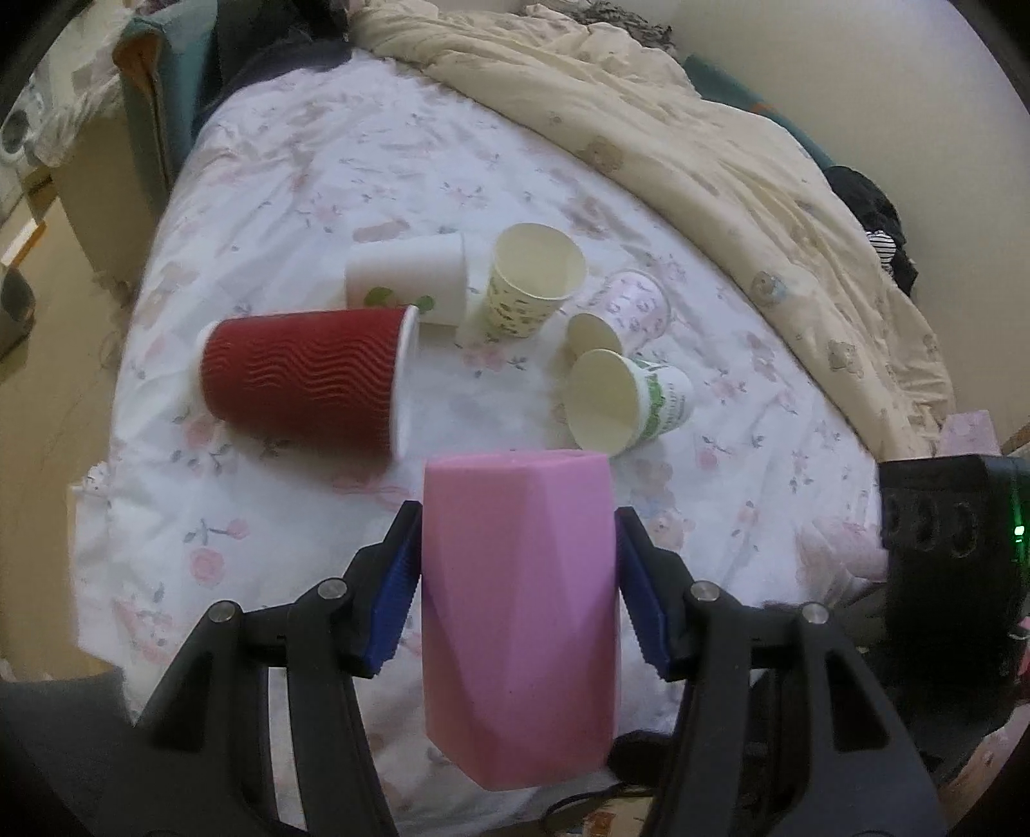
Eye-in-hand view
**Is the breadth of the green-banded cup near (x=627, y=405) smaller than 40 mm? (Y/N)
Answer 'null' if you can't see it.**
N

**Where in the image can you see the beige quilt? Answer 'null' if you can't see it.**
(x=708, y=148)

